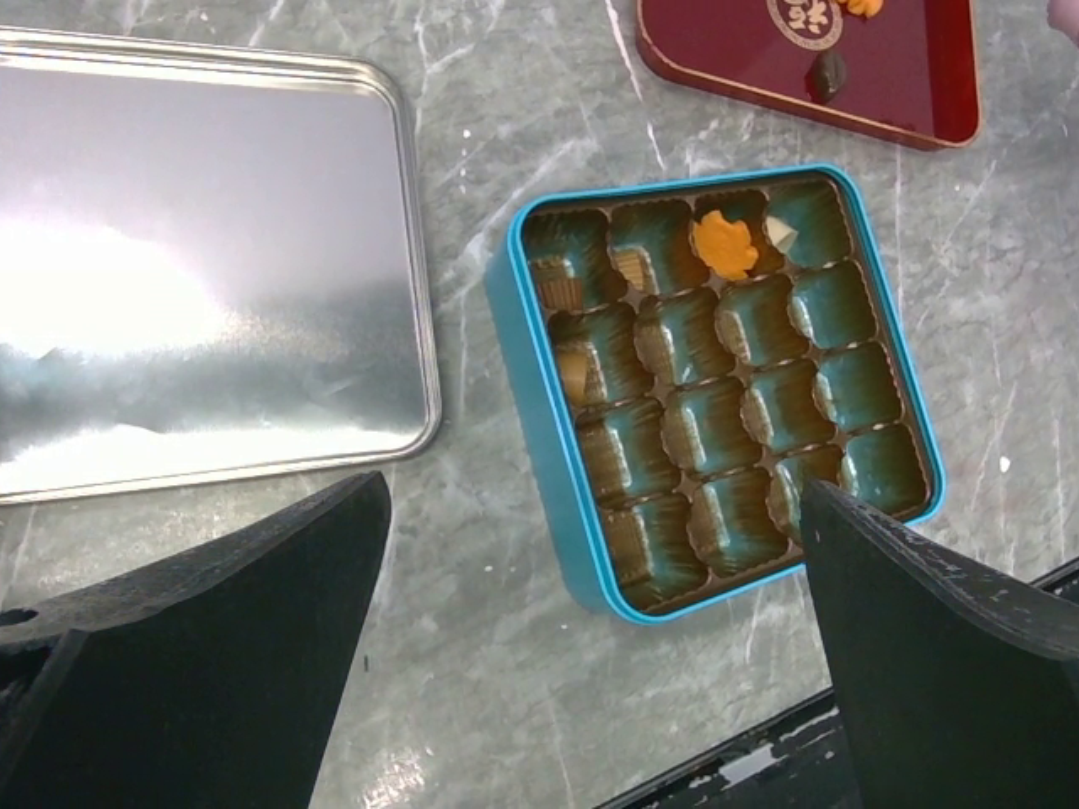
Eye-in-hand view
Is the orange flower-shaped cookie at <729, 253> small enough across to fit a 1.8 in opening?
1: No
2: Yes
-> 2
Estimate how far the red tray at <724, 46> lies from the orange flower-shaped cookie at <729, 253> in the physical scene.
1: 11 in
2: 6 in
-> 2
